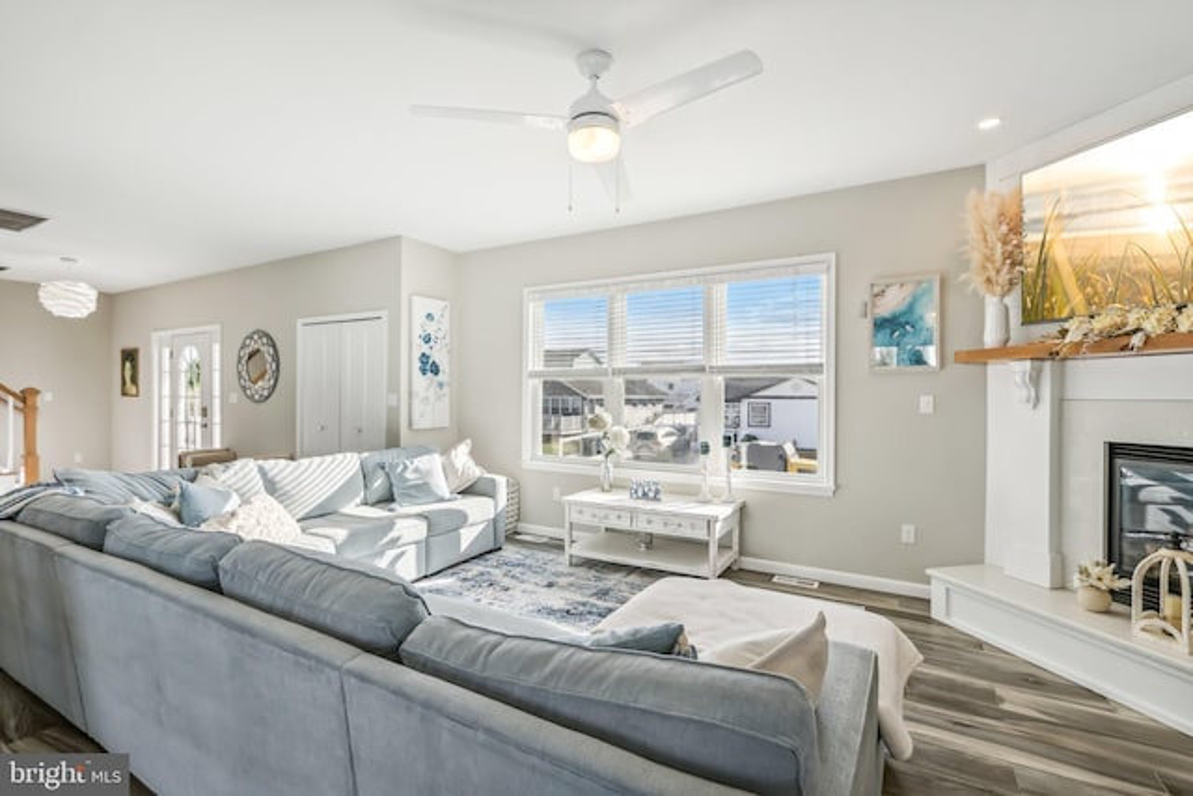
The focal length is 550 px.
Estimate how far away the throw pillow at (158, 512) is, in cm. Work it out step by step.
Edges: (127, 505), (182, 527)
Real span ≈ 30.5 cm
Apparent span = √((182 - 127)² + (527 - 505)²) = 59 px
Depth = focal length × real span / apparent span = 550 × 30.5 / 59 = 284.3 cm
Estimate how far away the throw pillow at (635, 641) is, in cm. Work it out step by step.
Edges: (589, 637), (696, 649)
Real span ≈ 22.1 cm
Apparent span = √((696 - 589)² + (649 - 637)²) = 108 px
Depth = focal length × real span / apparent span = 550 × 22.1 / 108 = 112.5 cm
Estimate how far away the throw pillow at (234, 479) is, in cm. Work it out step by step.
Edges: (203, 475), (261, 475)
Real span ≈ 35.1 cm
Apparent span = 261 - 203 = 58 px
Depth = focal length × real span / apparent span = 550 × 35.1 / 58 = 332.8 cm
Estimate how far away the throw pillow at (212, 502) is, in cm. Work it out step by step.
Edges: (177, 502), (240, 502)
Real span ≈ 33.3 cm
Apparent span = 240 - 177 = 63 px
Depth = focal length × real span / apparent span = 550 × 33.3 / 63 = 290.7 cm
